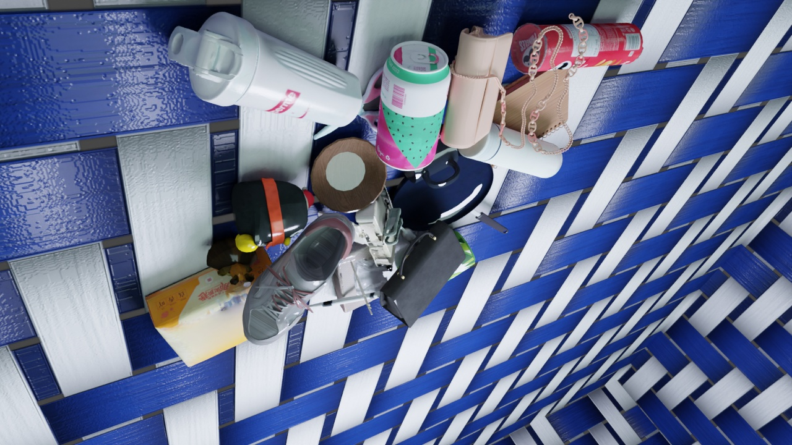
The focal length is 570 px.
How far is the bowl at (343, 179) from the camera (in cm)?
85.0
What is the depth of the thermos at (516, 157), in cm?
97.4
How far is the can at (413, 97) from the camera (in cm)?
77.7
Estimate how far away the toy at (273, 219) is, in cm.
79.9
